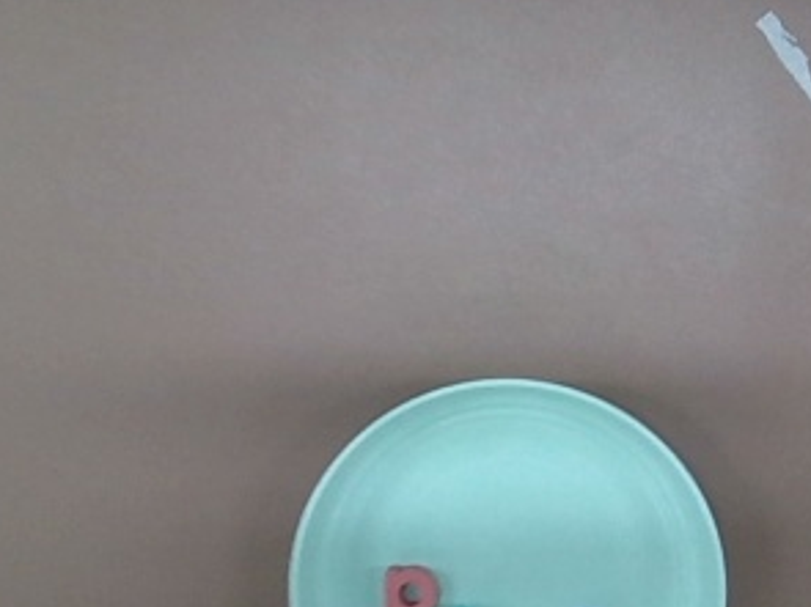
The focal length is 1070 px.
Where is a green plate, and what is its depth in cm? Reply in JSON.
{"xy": [542, 506], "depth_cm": 49.7}
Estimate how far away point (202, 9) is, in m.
0.482
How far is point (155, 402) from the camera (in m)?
0.501
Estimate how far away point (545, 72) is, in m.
0.481
